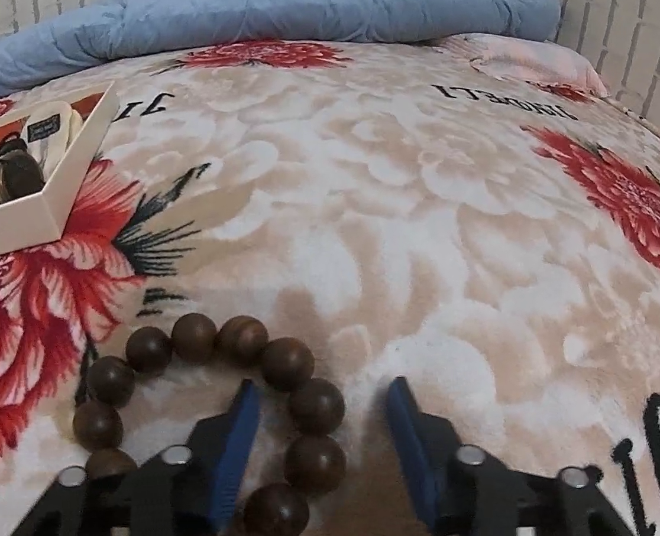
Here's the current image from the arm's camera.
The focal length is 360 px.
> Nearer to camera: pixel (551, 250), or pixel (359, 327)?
Pixel (359, 327)
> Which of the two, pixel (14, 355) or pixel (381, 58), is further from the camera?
Pixel (381, 58)
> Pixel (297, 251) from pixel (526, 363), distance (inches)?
Approx. 4.6 in
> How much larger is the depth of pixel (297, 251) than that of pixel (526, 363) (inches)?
Approx. 1.6 in
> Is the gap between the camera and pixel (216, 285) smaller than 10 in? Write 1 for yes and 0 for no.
1
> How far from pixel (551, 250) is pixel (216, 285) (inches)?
Approx. 7.4 in
